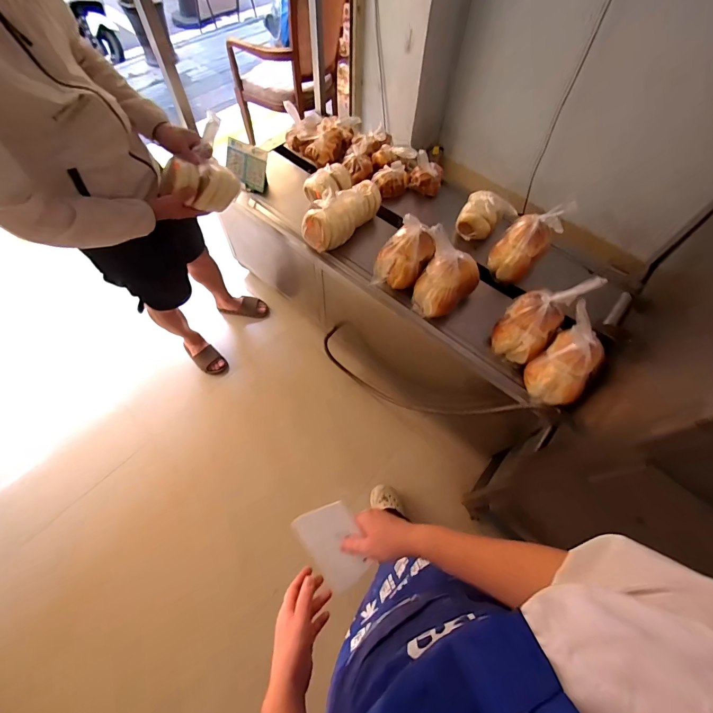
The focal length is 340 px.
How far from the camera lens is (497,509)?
1.224 metres

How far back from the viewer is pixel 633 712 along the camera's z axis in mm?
182

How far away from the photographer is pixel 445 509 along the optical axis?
1411 millimetres

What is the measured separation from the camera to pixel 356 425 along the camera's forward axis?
1507 millimetres

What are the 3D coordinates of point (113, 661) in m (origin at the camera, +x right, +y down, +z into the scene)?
(-0.830, 1.041, 1.164)

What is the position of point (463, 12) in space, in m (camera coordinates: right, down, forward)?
(0.477, -1.536, 1.523)

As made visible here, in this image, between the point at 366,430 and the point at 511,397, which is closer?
the point at 511,397

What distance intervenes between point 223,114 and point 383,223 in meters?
1.621

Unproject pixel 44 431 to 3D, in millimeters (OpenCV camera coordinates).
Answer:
(-1502, 361, 1641)

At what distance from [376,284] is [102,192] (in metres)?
0.754

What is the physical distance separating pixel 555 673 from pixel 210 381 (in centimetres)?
152.4

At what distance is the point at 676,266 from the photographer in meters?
1.028

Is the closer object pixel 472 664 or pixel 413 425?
pixel 472 664

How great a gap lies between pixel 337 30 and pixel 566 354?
218.7 centimetres

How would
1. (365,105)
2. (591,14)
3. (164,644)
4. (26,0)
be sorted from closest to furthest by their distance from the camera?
(26,0) < (164,644) < (591,14) < (365,105)

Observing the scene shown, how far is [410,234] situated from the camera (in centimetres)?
102.1

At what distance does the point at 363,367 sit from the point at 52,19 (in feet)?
4.091

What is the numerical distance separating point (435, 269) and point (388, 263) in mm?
151

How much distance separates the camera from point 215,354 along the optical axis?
5.067ft

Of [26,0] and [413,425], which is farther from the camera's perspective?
[413,425]

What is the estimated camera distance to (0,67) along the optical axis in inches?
22.08

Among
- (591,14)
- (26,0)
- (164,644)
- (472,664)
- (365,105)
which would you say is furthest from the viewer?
(365,105)

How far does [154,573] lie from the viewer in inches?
52.28
